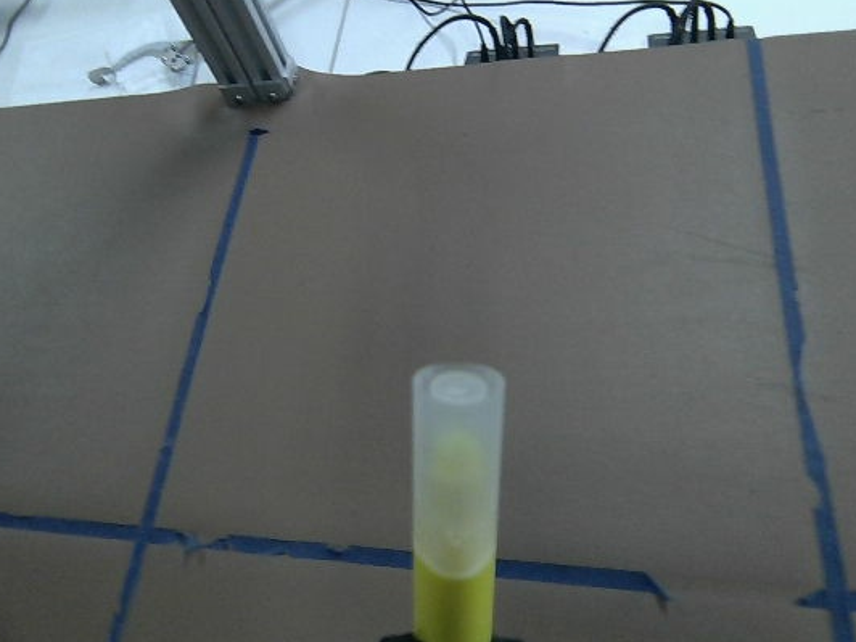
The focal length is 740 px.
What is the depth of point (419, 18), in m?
0.85
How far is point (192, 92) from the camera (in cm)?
73.2
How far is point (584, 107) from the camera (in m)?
0.59
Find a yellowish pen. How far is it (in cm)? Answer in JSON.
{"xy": [459, 398], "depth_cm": 14.8}
